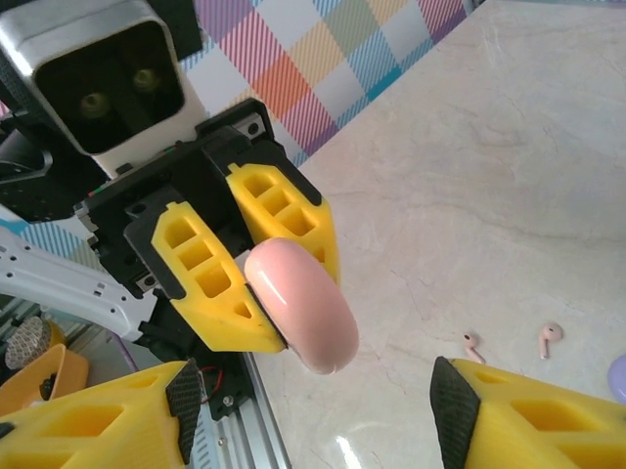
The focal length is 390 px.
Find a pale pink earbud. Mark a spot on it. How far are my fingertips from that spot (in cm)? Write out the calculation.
Where the fingertips would meet: at (314, 380), depth ≈ 9.3 cm
Pale pink earbud: at (551, 332), depth ≈ 34.9 cm
Ahead = object depth - fingertip depth = 34.9 - 9.3 = 25.6 cm
Right of the fingertips ≈ 22.1 cm
Down from the fingertips ≈ 5.4 cm
Distance = sqrt(ahead^2 + right^2 + down^2) = sqrt(25.6^2 + 22.1^2 + 5.4^2) = 34.2 cm
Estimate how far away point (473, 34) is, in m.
0.677
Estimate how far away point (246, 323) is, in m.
0.126
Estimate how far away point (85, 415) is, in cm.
7.0
